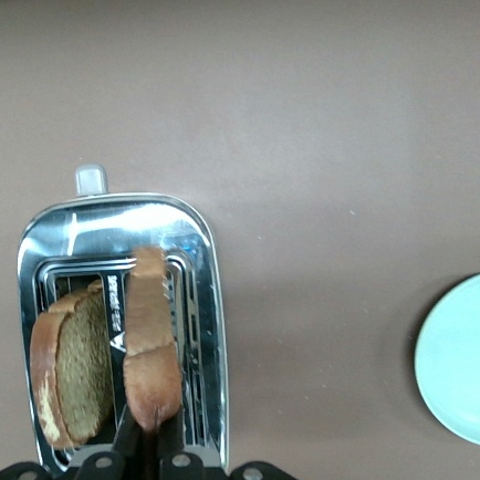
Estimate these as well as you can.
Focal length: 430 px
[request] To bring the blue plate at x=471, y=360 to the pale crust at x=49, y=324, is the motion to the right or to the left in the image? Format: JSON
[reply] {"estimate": "left"}
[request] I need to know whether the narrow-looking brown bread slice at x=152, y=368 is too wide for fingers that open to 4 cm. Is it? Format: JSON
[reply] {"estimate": false}
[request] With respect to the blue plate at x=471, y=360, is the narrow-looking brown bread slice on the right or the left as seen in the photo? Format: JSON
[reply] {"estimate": "left"}
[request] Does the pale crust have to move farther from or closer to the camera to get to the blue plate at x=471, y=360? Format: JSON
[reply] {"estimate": "farther"}
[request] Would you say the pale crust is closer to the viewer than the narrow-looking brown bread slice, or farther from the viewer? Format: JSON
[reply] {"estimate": "farther"}
